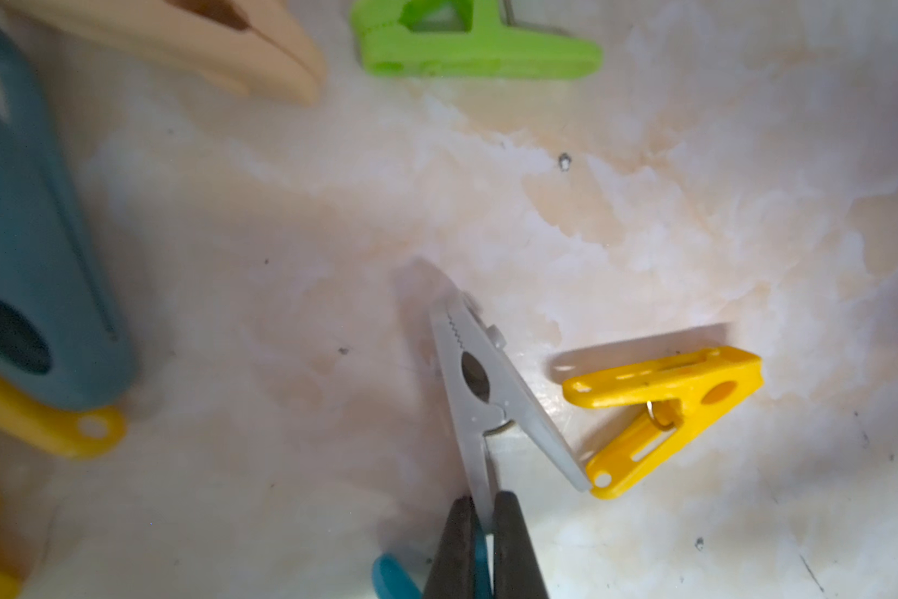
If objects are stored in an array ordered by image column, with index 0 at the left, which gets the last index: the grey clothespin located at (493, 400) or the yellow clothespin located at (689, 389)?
the yellow clothespin
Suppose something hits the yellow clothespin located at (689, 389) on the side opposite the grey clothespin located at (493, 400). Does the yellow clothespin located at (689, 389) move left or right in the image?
left
